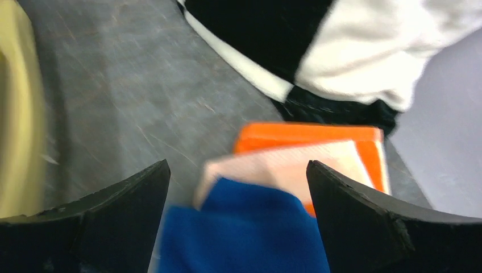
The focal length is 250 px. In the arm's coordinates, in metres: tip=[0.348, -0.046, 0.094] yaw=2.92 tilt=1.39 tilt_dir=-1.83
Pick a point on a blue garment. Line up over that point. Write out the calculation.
Blue garment: pixel (252, 233)
Going straight down, the gripper lands at: (228, 183)
Offset right in the image ≈ 0.014 m
Offset up in the image ≈ -0.035 m
Image right, in the arm's axes = (cos(yaw), sin(yaw)) = (cos(2.92), sin(2.92)) = (-0.976, 0.220)
Image up, in the arm's axes = (-sin(yaw), cos(yaw)) = (-0.220, -0.976)
Move = offset right * image right + offset up * image up = 0.014 * (-0.976, 0.220) + (-0.035) * (-0.220, -0.976) = (-0.006, 0.037) m
New position = tip + move = (0.348, -0.046) + (-0.006, 0.037) = (0.342, -0.009) m
Length of the move = sqrt((-0.006)^2 + 0.037^2) = 0.037 m
Lined up before moving (within 0.02 m)? 0.037 >= 0.02, so no
